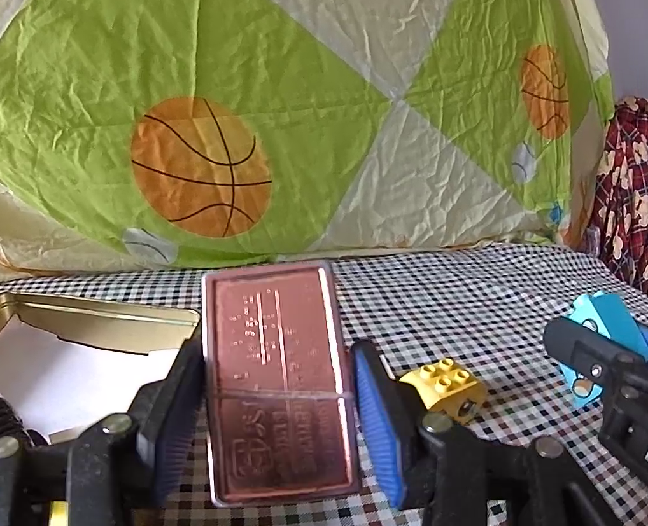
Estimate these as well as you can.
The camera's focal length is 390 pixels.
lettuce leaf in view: NO
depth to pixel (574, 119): 0.58 m
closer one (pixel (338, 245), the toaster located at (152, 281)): not in view
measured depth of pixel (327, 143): 0.43 m
